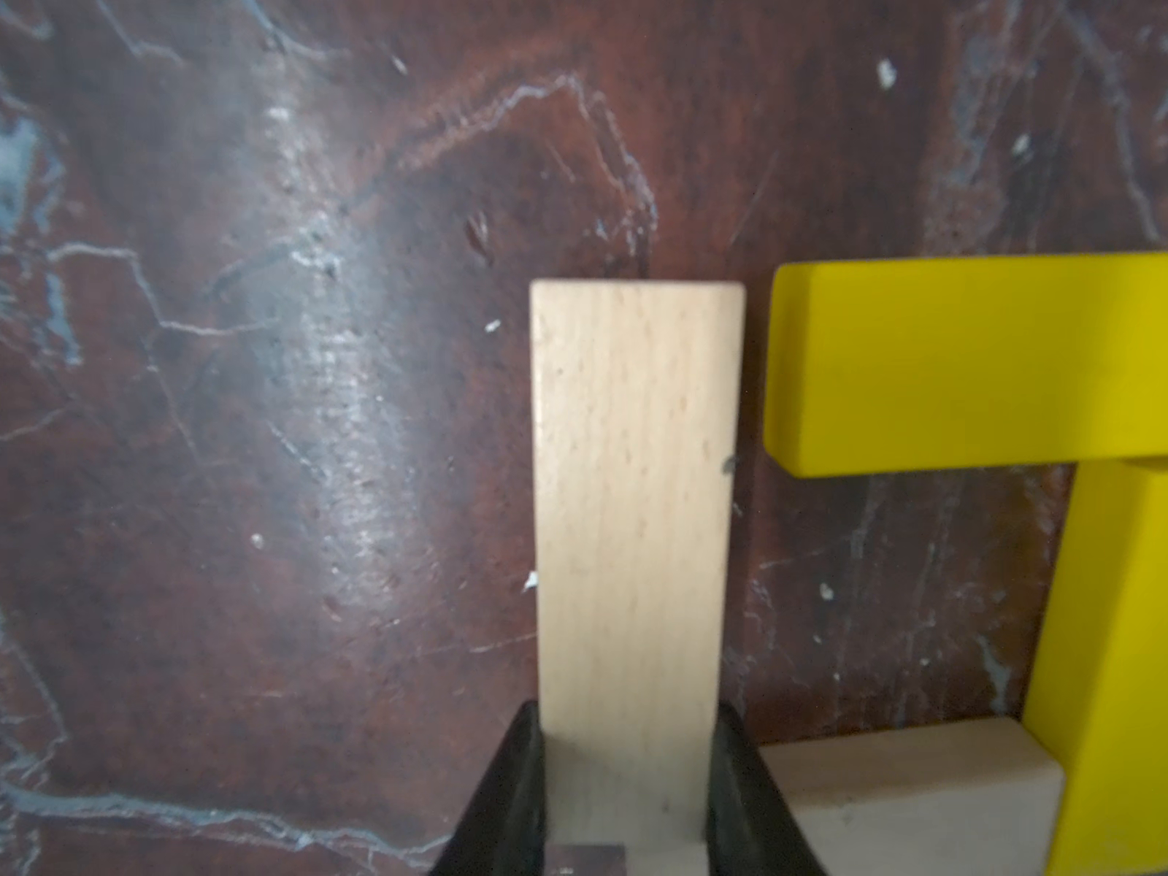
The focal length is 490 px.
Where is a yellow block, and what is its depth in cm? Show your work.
Location: (942, 363)
Opposite edges: (1048, 256), (1056, 461)
Size in pixels = sqrt((1056 - 1048)^2 + (461 - 256)^2) = 205 px
True size ≈ 3.0 cm
Depth = focal length * true size / size in pixels = 490 * 3.0 / 205 = 7.2 cm
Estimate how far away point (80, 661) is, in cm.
9.2
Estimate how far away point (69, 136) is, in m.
0.07
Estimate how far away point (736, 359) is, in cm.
6.9
